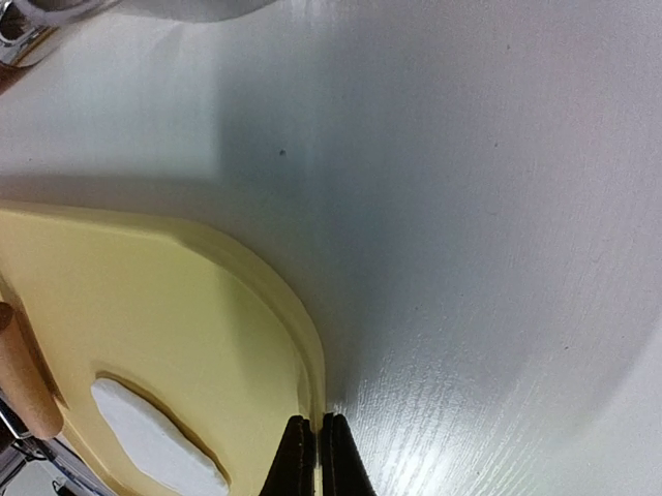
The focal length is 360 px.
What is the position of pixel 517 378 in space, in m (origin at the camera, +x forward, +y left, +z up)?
(0.075, -0.048, -0.032)

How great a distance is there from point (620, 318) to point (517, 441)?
0.159 feet

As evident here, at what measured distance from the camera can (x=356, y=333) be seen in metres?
0.084

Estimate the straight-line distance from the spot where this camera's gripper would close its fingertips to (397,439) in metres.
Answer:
0.022

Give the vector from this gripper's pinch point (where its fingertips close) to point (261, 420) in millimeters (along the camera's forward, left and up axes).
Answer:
(17, 24, -7)

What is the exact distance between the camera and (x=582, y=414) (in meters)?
0.073

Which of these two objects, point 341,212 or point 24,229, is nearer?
point 341,212

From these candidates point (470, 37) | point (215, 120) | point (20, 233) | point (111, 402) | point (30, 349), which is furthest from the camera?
point (30, 349)

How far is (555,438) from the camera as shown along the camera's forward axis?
3.13 inches

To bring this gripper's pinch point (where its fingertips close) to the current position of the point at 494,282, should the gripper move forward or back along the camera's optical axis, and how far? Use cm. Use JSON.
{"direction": "back", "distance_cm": 2.6}

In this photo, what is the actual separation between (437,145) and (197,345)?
0.089 metres

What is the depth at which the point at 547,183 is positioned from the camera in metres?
0.056

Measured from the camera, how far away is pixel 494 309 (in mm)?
70

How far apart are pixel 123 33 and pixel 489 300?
0.350 feet

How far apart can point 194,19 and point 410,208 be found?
0.199 ft

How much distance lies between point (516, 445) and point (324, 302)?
0.243 ft

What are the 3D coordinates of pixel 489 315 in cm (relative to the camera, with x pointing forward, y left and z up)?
(7.1, -3.6, -1.5)

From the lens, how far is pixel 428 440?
94 millimetres

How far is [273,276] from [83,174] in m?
0.070

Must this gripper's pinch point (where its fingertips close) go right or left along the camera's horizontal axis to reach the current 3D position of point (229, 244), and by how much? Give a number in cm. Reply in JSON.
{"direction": "left", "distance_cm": 2.5}

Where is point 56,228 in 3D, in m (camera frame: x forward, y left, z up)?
(0.105, 0.098, 0.007)

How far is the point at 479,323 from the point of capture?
0.238 feet

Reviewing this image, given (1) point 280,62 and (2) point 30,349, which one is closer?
(1) point 280,62

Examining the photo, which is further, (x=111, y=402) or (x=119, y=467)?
(x=119, y=467)

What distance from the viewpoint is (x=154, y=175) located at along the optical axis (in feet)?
0.272

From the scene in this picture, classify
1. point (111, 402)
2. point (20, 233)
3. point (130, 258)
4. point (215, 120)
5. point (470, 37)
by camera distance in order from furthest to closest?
1. point (111, 402)
2. point (20, 233)
3. point (130, 258)
4. point (215, 120)
5. point (470, 37)

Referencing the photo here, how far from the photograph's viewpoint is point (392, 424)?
9.4 cm
